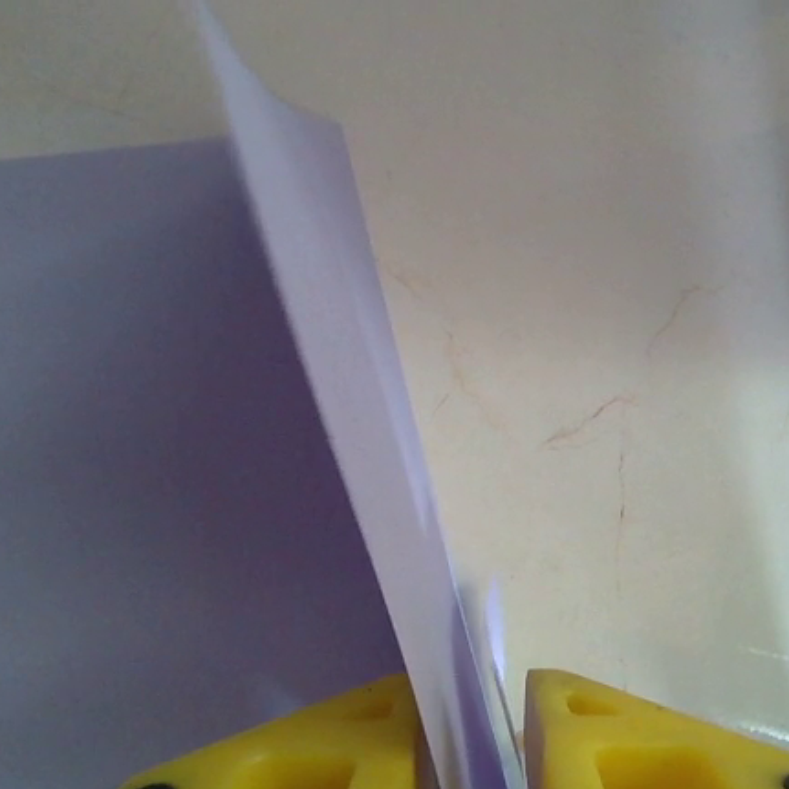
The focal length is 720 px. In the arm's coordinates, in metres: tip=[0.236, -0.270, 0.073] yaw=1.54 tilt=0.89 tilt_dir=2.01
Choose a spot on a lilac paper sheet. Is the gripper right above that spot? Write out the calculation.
Lilac paper sheet: pixel (293, 160)
Spot straight below the gripper: (246, 611)
Gap right in the picture ≈ 0.011 m
Gap up in the picture ≈ 0.083 m
Picture right, in the arm's axes = (cos(yaw), sin(yaw)) = (cos(1.54), sin(1.54)) = (0.031, 1.000)
Picture up, in the arm's axes = (-sin(yaw), cos(yaw)) = (-1.000, 0.031)
Move = gap right · picture right + gap up · picture up = 0.011 · (0.031, 1.000) + 0.083 · (-1.000, 0.031) = (-0.083, 0.014) m
Target = tip + move = (0.236, -0.270) + (-0.083, 0.014) = (0.153, -0.256) m
Distance to move = √((-0.083)² + 0.014²) = 0.084 m
Lined up (within 0.02 m)? 0.084 ≥ 0.02, so no
